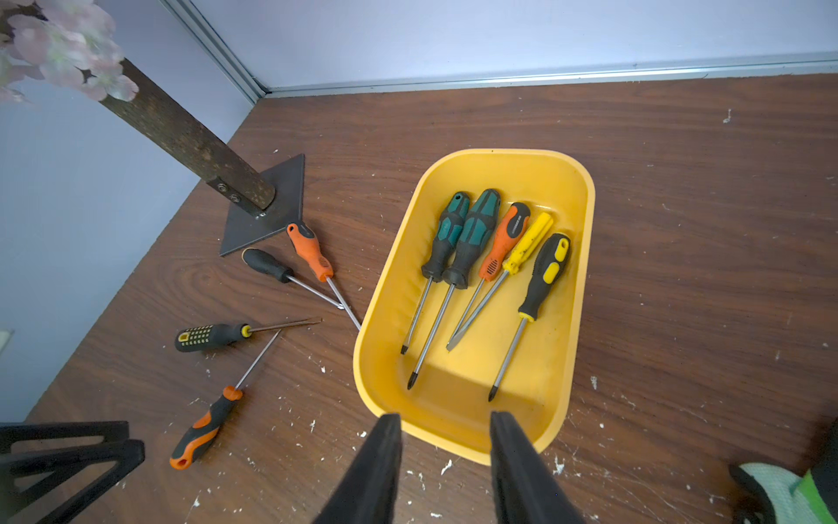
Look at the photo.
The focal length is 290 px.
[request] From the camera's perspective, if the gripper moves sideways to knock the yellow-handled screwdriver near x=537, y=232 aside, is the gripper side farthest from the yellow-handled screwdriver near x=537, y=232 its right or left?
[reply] left
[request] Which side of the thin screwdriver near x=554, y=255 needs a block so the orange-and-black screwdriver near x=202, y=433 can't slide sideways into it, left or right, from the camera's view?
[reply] left
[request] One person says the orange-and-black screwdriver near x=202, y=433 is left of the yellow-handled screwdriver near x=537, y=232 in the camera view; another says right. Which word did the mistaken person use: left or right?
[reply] right
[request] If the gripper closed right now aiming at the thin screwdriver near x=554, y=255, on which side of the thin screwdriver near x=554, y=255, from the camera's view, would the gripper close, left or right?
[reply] left
